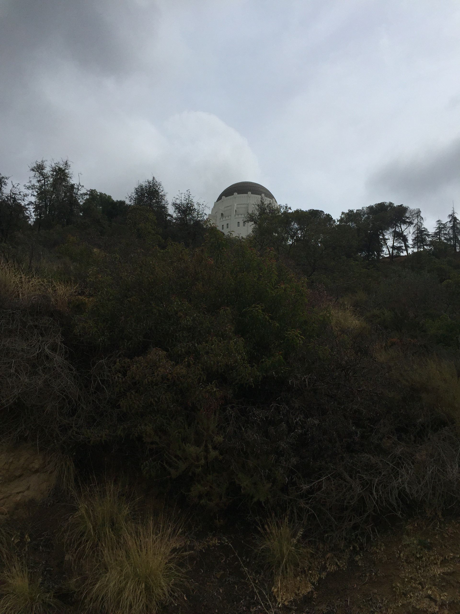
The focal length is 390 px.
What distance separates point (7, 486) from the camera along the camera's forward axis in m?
4.69

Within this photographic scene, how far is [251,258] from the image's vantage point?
20.7 ft

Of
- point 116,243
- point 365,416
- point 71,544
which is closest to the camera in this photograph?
point 71,544

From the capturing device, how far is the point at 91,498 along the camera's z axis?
4.82 m

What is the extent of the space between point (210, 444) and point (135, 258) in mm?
3466

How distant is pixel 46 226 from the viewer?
950 inches

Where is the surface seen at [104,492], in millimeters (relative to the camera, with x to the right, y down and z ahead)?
(-1583, 2341, 4949)

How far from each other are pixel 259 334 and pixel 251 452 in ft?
5.47

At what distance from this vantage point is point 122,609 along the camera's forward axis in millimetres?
3674

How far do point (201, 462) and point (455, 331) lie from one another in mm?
7208

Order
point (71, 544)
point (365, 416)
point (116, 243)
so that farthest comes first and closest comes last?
point (116, 243) → point (365, 416) → point (71, 544)

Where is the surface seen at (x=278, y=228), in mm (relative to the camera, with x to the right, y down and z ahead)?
(2252, -3603, 18078)

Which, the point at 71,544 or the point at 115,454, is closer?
the point at 71,544

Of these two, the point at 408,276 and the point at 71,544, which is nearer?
the point at 71,544

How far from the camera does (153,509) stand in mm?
4918

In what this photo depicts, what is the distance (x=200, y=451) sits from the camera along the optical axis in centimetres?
462

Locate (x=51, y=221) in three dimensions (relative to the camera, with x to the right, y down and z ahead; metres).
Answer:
(-11.11, -5.31, 24.31)

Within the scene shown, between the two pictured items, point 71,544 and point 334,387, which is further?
point 334,387

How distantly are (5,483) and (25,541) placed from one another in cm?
74

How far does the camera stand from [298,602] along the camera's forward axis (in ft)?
12.8

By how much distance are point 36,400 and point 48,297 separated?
174cm

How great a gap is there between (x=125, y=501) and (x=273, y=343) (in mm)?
2845

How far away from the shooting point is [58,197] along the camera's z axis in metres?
25.1
